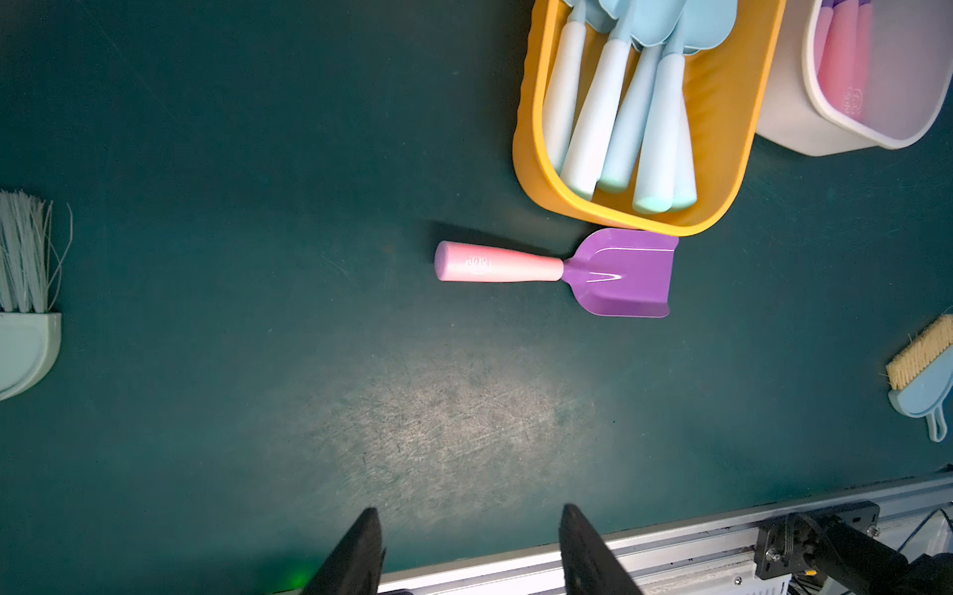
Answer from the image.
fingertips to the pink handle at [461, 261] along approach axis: 0.156 meters
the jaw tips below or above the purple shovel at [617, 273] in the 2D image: Below
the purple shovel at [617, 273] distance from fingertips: 0.239 meters
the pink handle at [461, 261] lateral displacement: Left 0.007 meters
